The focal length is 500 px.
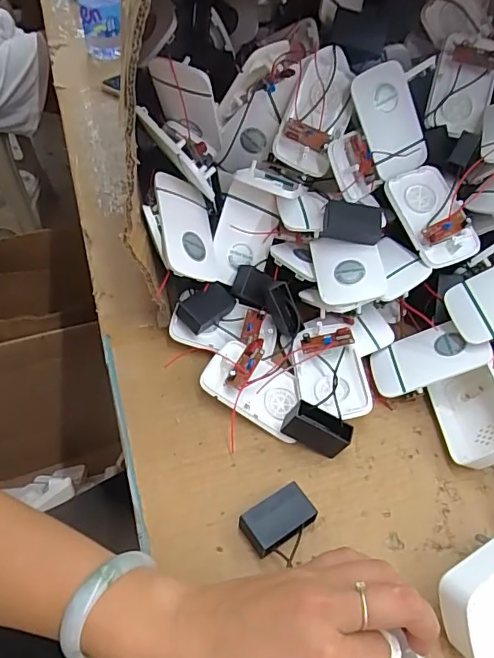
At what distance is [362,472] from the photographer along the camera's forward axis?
15.15 inches

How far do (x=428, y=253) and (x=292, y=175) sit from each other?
0.477 ft

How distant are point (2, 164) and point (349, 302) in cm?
154.5

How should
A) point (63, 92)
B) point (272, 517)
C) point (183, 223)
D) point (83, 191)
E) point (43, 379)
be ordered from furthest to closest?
1. point (43, 379)
2. point (63, 92)
3. point (83, 191)
4. point (183, 223)
5. point (272, 517)

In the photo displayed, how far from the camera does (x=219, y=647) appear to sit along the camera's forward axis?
0.23 meters

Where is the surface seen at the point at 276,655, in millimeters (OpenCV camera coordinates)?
(13, 145, 219)

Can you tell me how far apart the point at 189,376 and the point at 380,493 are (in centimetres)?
18.3

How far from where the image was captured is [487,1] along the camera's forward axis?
1.710 feet

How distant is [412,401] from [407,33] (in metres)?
0.37

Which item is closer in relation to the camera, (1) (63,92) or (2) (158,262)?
(2) (158,262)

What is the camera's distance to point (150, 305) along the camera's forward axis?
492 millimetres

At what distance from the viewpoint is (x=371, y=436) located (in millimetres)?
408

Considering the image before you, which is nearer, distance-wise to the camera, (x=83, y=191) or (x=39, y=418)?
(x=83, y=191)

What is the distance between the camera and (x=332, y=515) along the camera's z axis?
361 mm

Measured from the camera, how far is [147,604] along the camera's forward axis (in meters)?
0.25

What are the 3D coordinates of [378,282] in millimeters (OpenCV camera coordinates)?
(113, -40, 430)

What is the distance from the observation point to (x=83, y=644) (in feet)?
0.82

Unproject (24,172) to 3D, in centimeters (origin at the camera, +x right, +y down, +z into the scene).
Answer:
(-81.7, -57.5, 188.7)

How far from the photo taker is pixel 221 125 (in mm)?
478

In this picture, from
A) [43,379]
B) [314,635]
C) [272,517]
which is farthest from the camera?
[43,379]

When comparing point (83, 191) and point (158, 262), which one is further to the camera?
point (83, 191)

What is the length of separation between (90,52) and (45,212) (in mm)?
961

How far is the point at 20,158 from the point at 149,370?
1727mm
